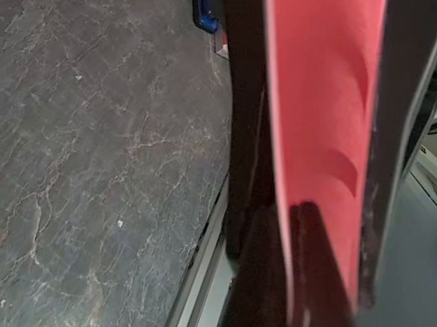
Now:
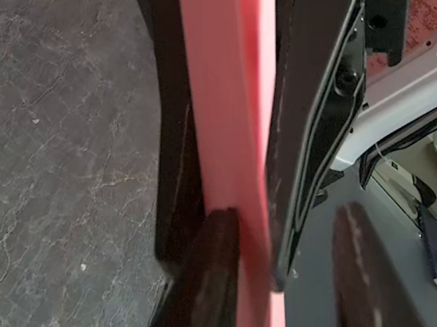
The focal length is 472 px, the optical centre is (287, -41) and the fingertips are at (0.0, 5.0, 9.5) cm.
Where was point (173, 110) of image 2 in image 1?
[249, 93]
